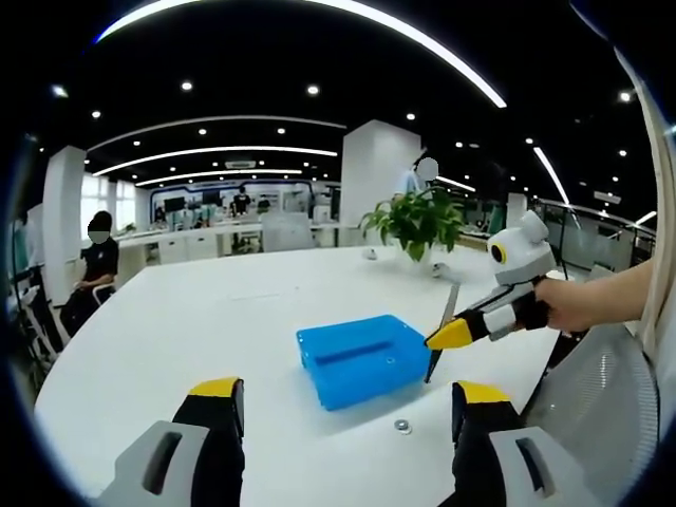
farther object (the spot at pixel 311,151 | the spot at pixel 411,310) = spot at pixel 311,151
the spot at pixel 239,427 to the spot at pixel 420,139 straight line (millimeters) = 4107
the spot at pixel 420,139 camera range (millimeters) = 3183
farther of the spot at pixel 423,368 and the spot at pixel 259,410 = spot at pixel 423,368
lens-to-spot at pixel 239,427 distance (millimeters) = 70
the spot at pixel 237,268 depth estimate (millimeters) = 798
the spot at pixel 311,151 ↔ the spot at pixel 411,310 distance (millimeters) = 4827
